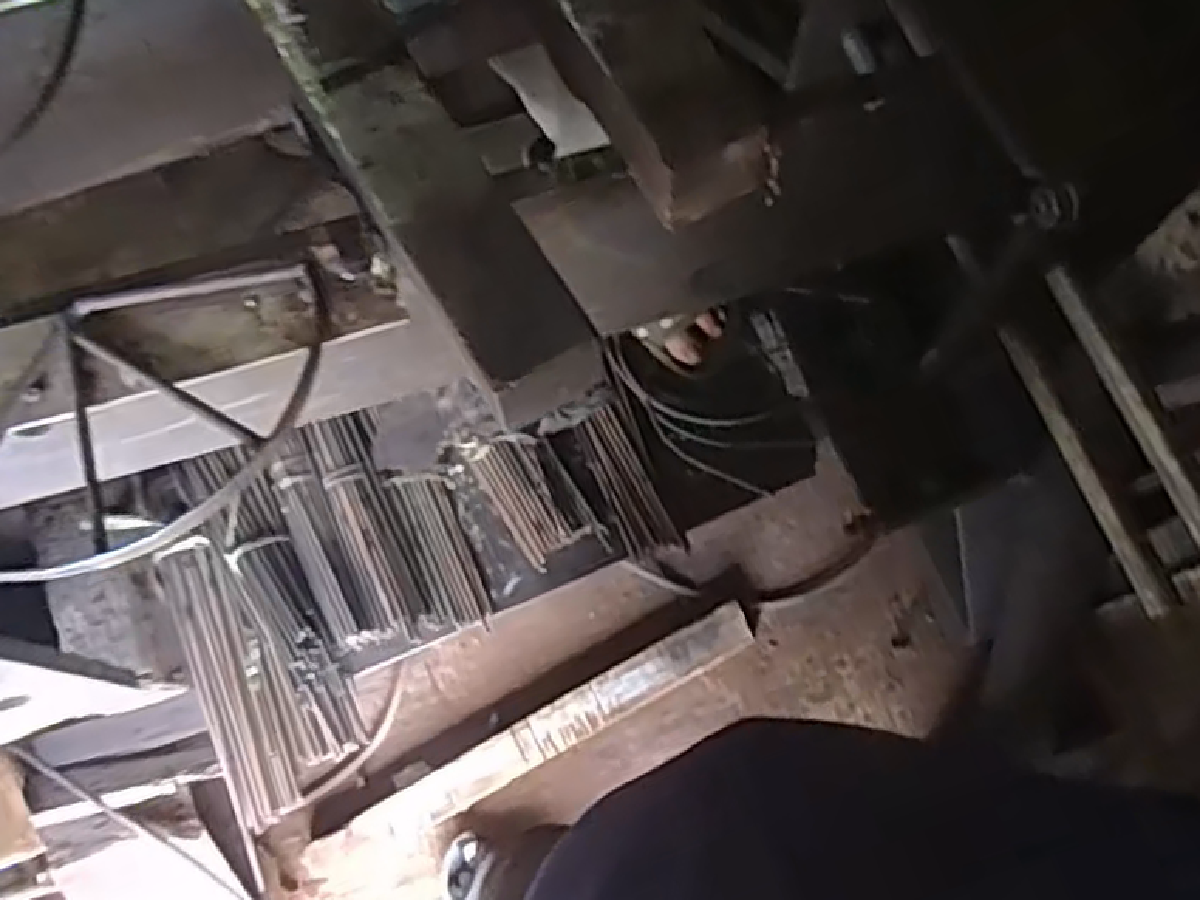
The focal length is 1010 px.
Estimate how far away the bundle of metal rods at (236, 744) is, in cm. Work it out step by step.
Opposite edges: (178, 546), (287, 895)
Actual span: about 34.7 cm
Span in pixels = sqrt((287 - 178)^2 + (895 - 546)^2) = 366 px
Distance = focal length * actual span / span in pixels = 1010 * 34.7 / 366 = 95.8 cm
